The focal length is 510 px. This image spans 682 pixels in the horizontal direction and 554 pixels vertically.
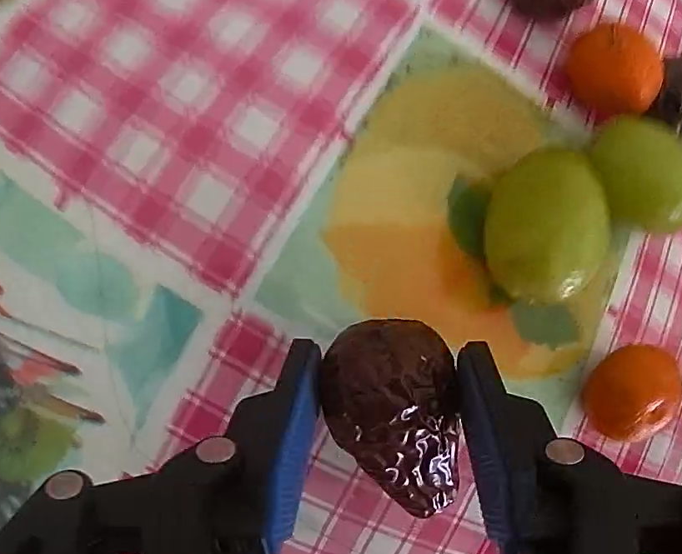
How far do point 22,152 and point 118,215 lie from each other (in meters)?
0.040

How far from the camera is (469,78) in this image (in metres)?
0.171

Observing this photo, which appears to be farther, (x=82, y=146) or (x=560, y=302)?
(x=560, y=302)

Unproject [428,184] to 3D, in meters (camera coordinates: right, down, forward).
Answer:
(0.029, -0.030, 0.163)

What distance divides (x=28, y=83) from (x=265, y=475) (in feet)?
0.468

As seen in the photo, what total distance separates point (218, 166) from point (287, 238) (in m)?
0.030

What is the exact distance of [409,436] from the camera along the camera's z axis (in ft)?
0.354

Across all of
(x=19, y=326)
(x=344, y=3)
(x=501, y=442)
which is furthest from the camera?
(x=344, y=3)

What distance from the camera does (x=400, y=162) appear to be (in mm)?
162

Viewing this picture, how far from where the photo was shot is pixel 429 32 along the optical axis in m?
0.169

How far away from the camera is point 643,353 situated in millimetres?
150

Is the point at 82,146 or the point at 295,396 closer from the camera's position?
the point at 295,396

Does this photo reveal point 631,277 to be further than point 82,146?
Yes

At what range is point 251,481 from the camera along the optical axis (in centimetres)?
7.7

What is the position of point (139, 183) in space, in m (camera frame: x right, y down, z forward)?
(-0.061, -0.026, 0.143)

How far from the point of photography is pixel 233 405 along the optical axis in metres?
0.143

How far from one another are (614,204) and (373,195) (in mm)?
84

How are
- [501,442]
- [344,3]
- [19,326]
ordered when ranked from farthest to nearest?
[344,3], [19,326], [501,442]

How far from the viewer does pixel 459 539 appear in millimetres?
151

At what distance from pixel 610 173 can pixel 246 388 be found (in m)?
0.137

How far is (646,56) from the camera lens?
154 mm

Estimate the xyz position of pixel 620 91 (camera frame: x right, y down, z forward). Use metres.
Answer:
(0.103, -0.067, 0.159)
